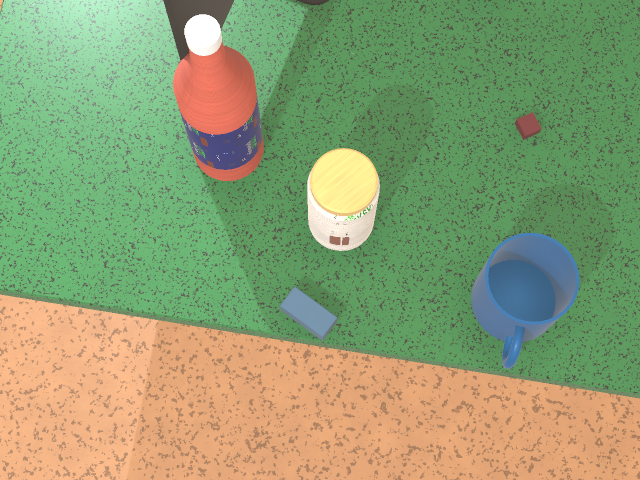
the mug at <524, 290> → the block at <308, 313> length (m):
0.2
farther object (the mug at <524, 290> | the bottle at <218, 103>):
mug
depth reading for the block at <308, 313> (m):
1.2
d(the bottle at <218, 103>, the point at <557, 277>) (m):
0.4
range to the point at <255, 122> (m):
1.2
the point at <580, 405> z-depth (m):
2.0
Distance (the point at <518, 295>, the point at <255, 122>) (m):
0.3
